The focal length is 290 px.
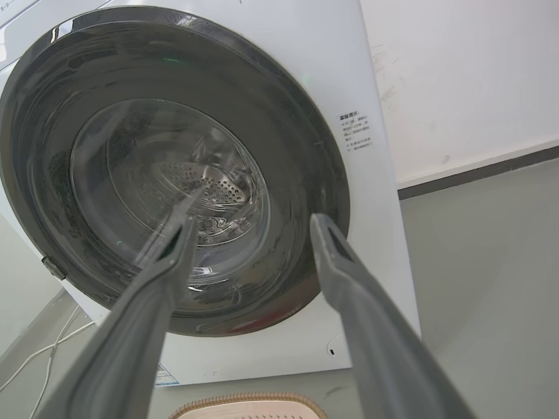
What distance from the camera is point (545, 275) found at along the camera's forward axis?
26.74 inches

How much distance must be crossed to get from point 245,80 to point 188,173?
199mm

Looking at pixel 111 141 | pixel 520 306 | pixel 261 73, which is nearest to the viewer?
pixel 261 73

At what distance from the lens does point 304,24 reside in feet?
0.989

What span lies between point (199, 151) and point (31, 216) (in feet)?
0.969

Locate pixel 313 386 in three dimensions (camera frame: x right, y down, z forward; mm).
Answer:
(73, 388, 639)

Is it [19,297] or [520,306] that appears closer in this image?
[520,306]

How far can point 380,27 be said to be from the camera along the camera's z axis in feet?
2.741

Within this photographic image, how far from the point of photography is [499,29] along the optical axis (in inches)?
32.59

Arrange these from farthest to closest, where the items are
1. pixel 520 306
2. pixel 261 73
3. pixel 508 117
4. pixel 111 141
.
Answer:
pixel 508 117 → pixel 520 306 → pixel 111 141 → pixel 261 73

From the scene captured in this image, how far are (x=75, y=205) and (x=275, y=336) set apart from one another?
44.2 cm

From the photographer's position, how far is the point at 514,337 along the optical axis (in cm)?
59.7

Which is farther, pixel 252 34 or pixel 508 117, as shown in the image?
pixel 508 117

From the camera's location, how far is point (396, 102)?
93.9cm

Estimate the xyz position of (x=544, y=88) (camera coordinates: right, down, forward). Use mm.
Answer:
(788, -362, 899)

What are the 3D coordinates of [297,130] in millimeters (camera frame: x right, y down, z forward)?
(18, -87, 317)

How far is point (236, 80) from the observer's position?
295 millimetres

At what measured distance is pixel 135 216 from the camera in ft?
1.604

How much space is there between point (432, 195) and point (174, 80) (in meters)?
1.013

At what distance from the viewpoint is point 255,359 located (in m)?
0.631

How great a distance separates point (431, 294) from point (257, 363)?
0.454 metres

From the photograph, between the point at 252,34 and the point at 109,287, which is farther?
the point at 109,287

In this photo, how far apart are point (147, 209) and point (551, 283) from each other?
2.801 ft
